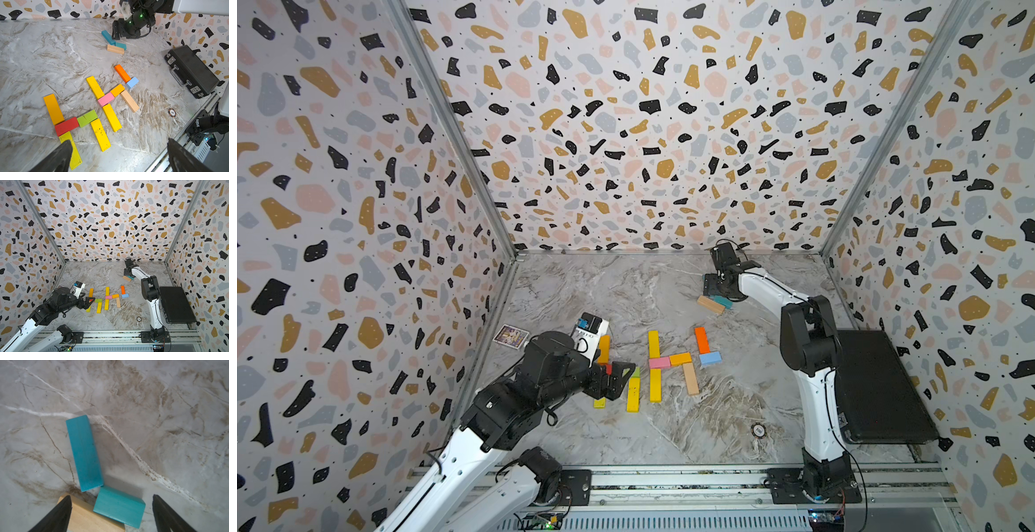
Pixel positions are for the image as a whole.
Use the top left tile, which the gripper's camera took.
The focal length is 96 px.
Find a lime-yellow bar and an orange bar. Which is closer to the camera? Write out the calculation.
Lime-yellow bar: at (75, 156), depth ≈ 26.2 cm
Orange bar: at (53, 108), depth ≈ 29.5 cm
Depths: 26.2 < 29.5
Closer to the camera: lime-yellow bar
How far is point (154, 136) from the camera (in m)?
0.367
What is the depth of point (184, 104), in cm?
49.0
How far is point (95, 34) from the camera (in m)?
0.516
